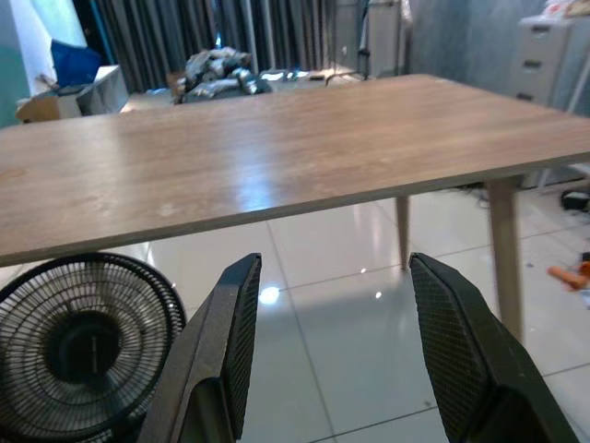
Relative to the camera, the point at <105, 378> is deeper than the point at <557, 162> by 8.4 cm.
As for the point at <282, 194> and the point at <161, 297>, the farther away is the point at <161, 297>.
The point at <50, 225> has a depth from the camera of 42.0 cm.
The depth of the point at <44, 426> is 53.8 cm.
The point at <542, 146> lies at roughly 50.6 cm from the camera.
